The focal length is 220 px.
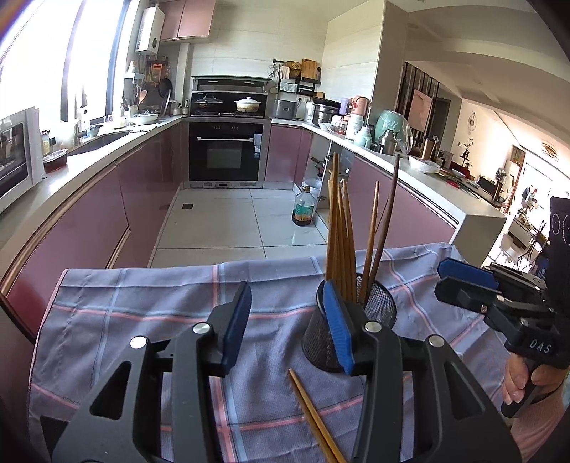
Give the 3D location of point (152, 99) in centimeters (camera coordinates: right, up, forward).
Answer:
(-147.9, 144.5, 176.2)

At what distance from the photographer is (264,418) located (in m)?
0.17

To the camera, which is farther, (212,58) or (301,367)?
(212,58)

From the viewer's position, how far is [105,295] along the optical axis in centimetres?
23.8

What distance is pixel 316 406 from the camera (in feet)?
0.61

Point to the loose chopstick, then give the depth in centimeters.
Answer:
(314, 417), 17.1 centimeters

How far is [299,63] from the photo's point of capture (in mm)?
2111

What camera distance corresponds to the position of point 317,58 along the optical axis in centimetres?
214.0

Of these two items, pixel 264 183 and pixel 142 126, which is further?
pixel 264 183

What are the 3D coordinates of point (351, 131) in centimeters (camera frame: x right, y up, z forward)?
(52.2, 80.0, 158.9)

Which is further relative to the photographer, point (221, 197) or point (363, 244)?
point (221, 197)

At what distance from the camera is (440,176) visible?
1029mm

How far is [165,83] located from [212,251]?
2.06m

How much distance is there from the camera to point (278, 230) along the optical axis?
1.81 meters

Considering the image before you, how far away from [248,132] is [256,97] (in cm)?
56.2

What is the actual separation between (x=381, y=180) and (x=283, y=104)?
5.074 ft

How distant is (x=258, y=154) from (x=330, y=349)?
2.23 metres

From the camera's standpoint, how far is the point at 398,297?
0.34 metres
